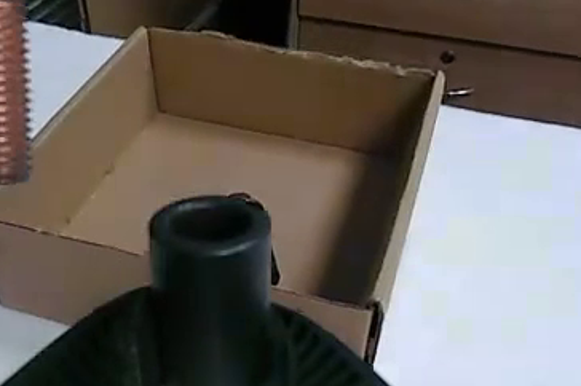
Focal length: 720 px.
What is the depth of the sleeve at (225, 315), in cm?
12.7
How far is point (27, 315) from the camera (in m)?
0.29
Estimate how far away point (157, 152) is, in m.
0.39
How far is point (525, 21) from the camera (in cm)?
120.6
